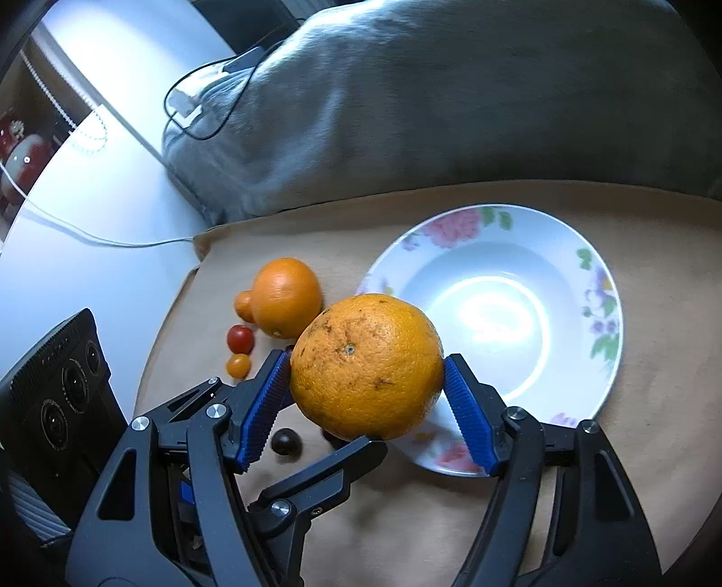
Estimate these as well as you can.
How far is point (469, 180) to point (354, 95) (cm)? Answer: 11.7
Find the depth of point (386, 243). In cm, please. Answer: 25.4
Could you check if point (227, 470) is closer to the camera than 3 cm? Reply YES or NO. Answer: NO
